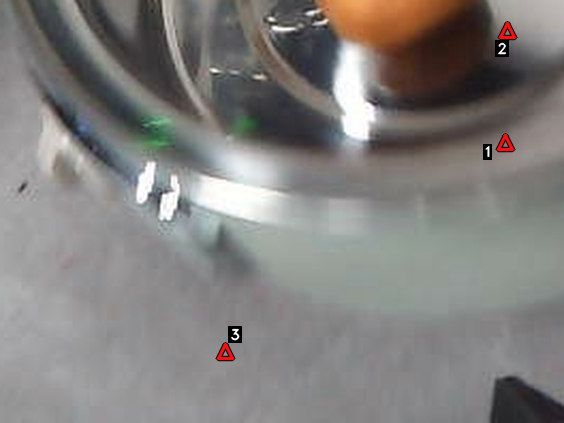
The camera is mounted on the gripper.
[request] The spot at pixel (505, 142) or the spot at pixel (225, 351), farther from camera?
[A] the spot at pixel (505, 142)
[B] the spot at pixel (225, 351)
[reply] [B] the spot at pixel (225, 351)
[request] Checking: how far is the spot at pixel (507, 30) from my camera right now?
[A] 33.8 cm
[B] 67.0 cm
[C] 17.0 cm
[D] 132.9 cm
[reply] [A] 33.8 cm
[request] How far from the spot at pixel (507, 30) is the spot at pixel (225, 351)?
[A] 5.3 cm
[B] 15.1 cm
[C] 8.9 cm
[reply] [B] 15.1 cm
